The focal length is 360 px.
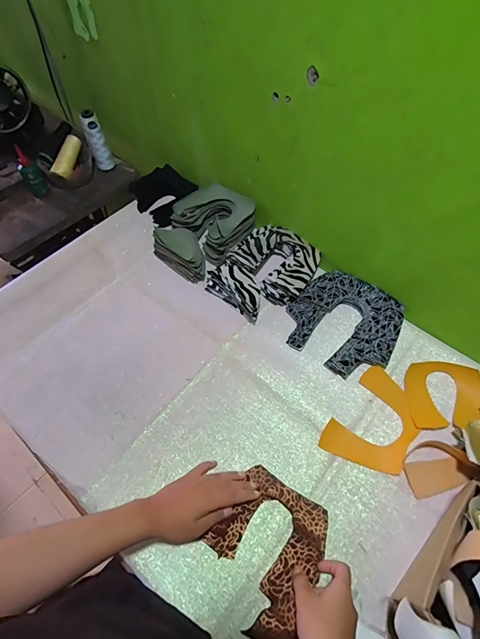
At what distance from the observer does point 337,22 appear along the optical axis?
44.3 cm

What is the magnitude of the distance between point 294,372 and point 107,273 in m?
0.44

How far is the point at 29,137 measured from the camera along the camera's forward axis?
0.94 m

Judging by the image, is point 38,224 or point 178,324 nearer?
point 178,324

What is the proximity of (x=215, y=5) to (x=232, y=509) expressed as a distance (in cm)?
74.6

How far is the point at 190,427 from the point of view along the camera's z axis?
0.58m

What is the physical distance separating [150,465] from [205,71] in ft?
2.23

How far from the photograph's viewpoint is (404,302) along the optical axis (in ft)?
2.17

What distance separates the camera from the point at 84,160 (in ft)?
2.95

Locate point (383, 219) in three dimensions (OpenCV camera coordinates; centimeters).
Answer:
(23.9, -16.6, 59.4)

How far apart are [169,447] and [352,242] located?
48.6 centimetres

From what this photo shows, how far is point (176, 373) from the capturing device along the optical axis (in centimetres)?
63.0

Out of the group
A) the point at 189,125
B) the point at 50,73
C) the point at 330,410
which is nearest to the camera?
the point at 330,410

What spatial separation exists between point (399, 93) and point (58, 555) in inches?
25.73

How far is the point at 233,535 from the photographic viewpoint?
0.49 metres

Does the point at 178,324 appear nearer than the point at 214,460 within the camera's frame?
No

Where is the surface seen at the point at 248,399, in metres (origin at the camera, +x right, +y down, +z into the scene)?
(0.015, 0.134, 0.600)

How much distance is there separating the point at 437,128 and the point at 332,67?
0.16 metres

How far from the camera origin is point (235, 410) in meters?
0.59

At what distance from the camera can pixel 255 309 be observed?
2.133ft

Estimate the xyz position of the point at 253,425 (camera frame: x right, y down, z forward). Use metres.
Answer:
(0.022, 0.172, 0.580)

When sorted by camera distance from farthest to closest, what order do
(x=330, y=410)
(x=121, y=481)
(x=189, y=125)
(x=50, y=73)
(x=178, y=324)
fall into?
(x=50, y=73), (x=189, y=125), (x=178, y=324), (x=330, y=410), (x=121, y=481)

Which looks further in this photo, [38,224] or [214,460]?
[38,224]
